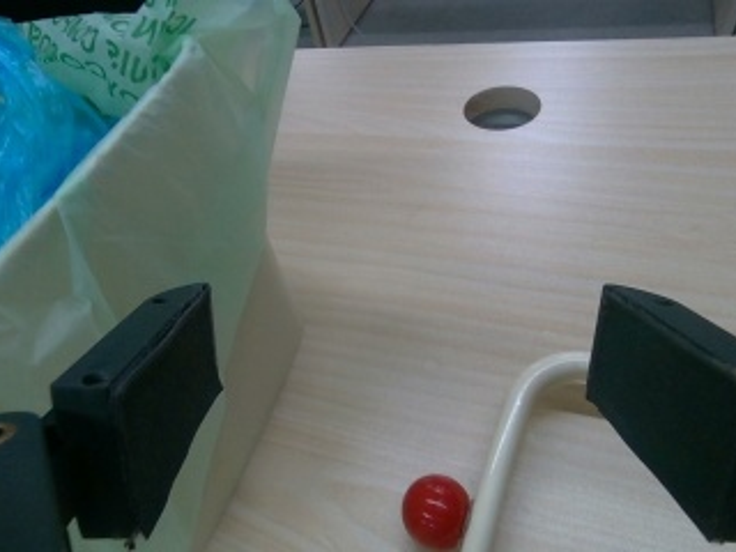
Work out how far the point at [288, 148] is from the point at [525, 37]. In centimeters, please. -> 149.4 cm
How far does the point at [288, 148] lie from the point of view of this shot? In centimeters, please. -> 35.3 cm
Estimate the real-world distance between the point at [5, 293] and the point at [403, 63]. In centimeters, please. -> 35.6 cm
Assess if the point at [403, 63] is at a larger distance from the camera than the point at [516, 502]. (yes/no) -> yes
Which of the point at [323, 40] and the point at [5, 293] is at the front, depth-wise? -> the point at [5, 293]
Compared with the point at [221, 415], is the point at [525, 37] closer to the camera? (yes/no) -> no
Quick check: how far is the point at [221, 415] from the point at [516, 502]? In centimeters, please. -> 11.6 cm
